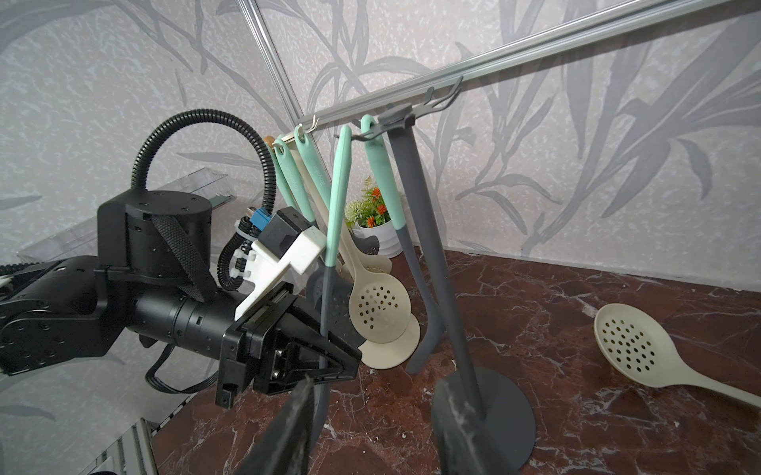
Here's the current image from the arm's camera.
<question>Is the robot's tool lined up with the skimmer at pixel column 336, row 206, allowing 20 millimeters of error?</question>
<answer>no</answer>
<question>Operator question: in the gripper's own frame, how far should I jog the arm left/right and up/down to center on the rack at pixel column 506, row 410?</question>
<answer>right: 190 millimeters; down: 286 millimeters</answer>
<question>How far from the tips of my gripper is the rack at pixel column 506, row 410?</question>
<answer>roughly 387 millimeters</answer>
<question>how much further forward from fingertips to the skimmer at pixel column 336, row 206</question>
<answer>roughly 141 millimeters</answer>
